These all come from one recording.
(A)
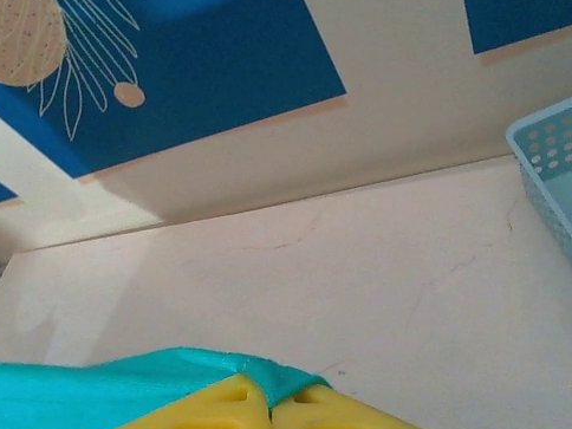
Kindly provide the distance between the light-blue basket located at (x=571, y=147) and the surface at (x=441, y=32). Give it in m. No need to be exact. approximately 0.16 metres
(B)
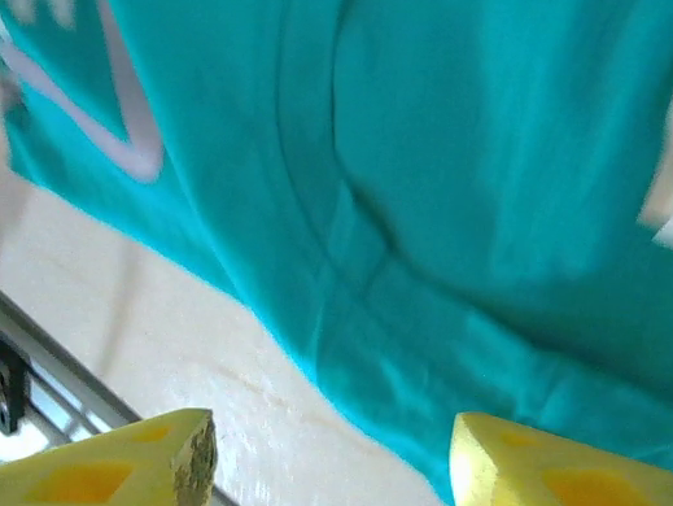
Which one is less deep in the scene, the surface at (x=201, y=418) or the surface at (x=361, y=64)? the surface at (x=201, y=418)
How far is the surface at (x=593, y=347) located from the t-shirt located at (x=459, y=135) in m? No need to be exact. approximately 0.06 metres
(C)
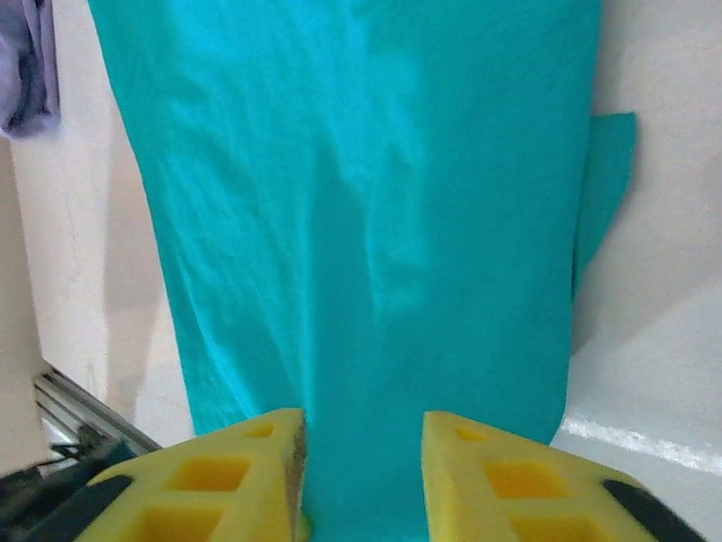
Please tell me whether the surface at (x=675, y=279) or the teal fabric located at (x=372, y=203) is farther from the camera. the teal fabric located at (x=372, y=203)
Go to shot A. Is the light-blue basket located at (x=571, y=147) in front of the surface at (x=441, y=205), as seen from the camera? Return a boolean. true
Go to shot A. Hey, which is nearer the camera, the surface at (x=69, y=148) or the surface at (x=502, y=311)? the surface at (x=502, y=311)
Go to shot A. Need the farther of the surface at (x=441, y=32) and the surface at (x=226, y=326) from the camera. the surface at (x=226, y=326)
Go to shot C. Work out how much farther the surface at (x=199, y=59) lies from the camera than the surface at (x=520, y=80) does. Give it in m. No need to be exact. approximately 0.12 metres
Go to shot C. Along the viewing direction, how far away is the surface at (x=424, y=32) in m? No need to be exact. approximately 0.18 metres
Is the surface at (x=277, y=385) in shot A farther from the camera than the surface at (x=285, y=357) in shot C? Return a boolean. false
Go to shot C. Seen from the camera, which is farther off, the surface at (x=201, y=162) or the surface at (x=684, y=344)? the surface at (x=201, y=162)
